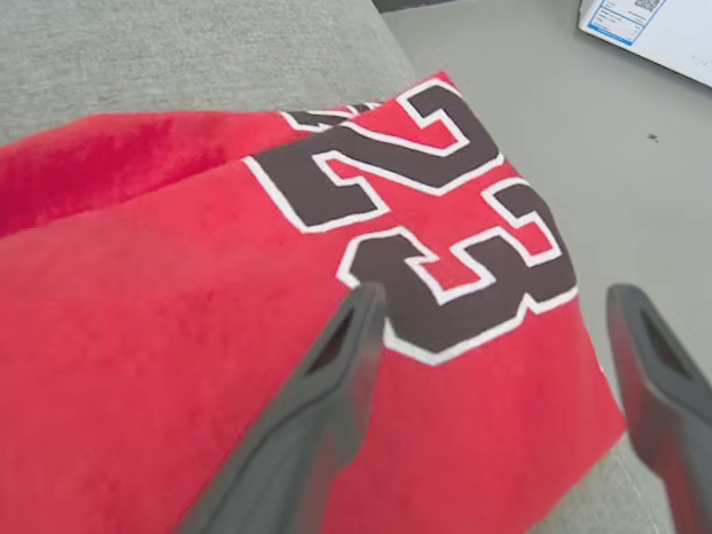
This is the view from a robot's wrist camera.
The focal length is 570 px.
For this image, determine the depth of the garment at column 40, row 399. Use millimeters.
117 millimeters.
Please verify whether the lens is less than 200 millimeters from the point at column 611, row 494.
Yes.
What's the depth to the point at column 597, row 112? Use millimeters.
716 millimeters.
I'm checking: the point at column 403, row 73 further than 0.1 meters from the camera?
Yes.
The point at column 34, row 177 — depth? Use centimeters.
15.1 centimeters.
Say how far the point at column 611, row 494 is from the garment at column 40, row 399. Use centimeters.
14.0 centimeters.
